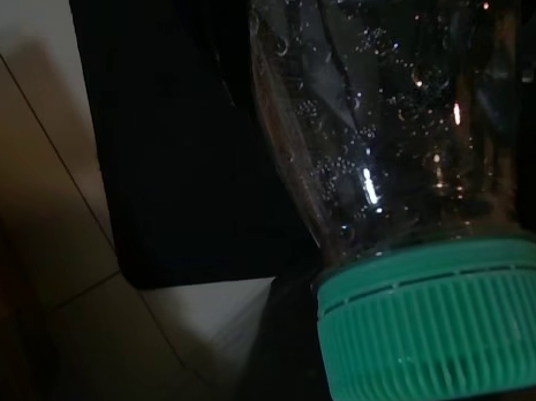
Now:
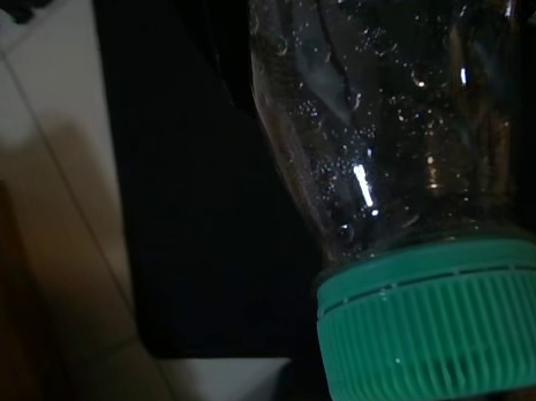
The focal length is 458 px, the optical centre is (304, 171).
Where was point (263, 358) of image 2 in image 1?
[252, 280]
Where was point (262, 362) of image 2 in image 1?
[251, 284]
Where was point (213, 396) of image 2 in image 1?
[202, 325]
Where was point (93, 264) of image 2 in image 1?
[65, 194]
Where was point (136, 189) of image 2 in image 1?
[110, 109]
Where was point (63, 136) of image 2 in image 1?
[25, 56]
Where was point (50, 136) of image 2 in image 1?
[9, 57]
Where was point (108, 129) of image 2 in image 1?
[77, 45]
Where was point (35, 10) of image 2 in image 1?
out of view
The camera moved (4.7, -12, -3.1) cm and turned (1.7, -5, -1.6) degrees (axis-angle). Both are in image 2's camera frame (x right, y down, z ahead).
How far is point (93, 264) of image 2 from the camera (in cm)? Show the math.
In image 1: (65, 194)
Lens distortion: small
Corrected for the turn = (65, 194) rotated by (-1.7, 5, 1.6) degrees = (113, 201)
Parallax in y = 201 - 264 = -63 px
Pixels from centre = 201 - 171 = 30 px
Depth = (focal length * move down - pixels from centre * move ahead) / parallax = (458 * (-12) - 30 * (-3.1)) / (-63) = (-5496 - (-93)) / (-63) = -5403 / (-63) = 85.8 cm
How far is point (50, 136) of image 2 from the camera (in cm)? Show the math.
In image 1: (9, 57)
Lens distortion: small
Corrected for the turn = (9, 57) rotated by (-1.7, 5, 1.6) degrees = (67, 69)
Parallax in y = 69 - 136 = -67 px
Pixels from centre = 69 - 171 = -102 px
Depth = (focal length * move down - pixels from centre * move ahead) / parallax = (458 * (-12) - (-102) * (-3.1)) / (-67) = (-5496 - 316.2) / (-67) = -5812.2 / (-67) = 86.7 cm
